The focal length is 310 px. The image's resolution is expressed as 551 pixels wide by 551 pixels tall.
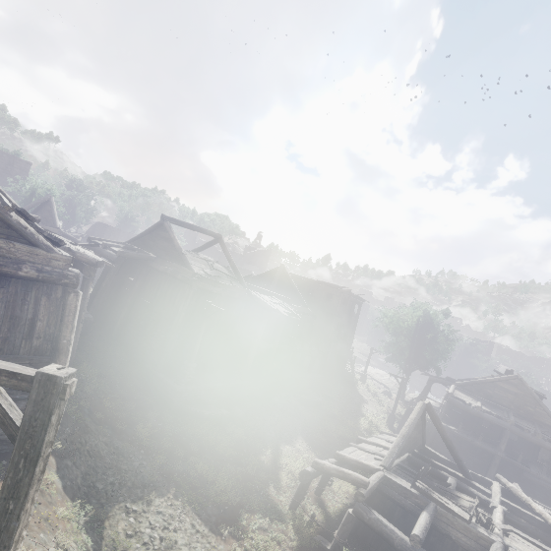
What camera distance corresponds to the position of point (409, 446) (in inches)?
699

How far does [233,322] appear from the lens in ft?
73.2

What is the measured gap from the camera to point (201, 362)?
20.7 metres

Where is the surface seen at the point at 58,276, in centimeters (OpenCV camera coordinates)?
(-592, 7, 868)

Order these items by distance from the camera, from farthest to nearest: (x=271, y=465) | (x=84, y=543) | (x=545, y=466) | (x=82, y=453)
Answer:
(x=545, y=466), (x=271, y=465), (x=82, y=453), (x=84, y=543)

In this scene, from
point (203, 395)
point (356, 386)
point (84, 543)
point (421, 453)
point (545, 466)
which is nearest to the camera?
point (84, 543)

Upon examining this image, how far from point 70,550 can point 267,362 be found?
52.2 ft

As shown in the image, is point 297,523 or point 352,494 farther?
point 352,494

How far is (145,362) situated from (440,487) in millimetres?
16711

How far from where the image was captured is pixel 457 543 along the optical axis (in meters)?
11.6

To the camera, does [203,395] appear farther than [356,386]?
No

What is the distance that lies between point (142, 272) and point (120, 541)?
15059 mm

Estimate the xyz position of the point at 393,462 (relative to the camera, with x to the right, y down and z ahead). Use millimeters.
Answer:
(5551, 8899, 14539)

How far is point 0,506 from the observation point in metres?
3.40

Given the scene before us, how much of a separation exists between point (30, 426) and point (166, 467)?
1135 centimetres

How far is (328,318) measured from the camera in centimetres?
3365

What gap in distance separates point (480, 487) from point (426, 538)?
6.75 meters

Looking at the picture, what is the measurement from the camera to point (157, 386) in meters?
17.4

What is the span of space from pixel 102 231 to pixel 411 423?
5377 cm

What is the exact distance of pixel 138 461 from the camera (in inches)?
486

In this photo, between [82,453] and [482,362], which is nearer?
[82,453]

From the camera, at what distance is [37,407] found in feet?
11.3

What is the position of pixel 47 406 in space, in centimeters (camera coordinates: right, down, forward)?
(-250, 146, 345)
